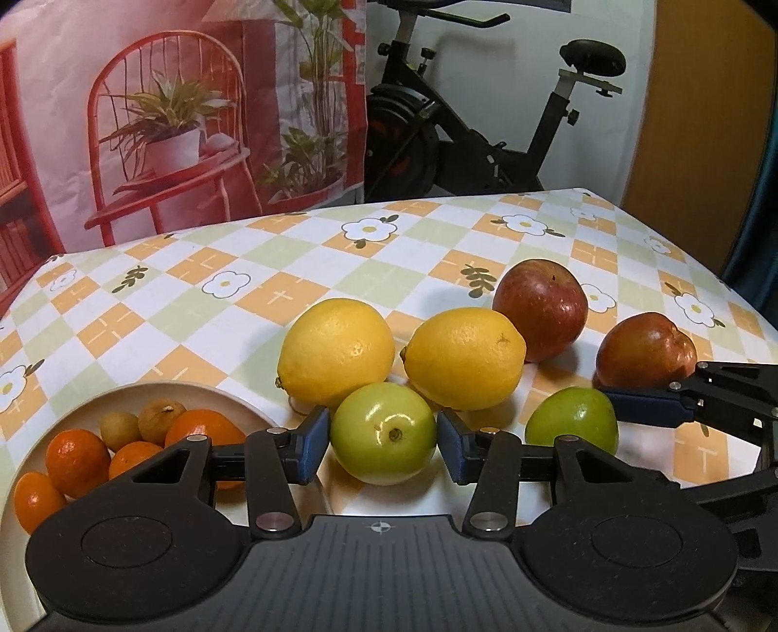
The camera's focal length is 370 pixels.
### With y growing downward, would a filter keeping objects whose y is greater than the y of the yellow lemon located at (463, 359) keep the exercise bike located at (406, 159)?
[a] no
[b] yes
a

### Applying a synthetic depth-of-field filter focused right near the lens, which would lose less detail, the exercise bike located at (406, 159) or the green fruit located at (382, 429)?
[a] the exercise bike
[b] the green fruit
b

